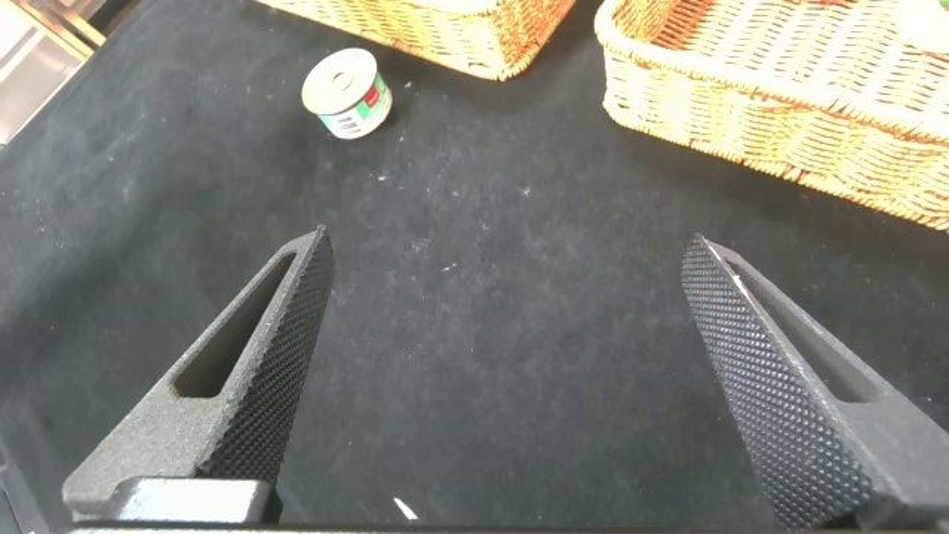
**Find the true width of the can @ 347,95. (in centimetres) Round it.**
7

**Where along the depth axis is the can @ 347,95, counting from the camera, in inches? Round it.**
15

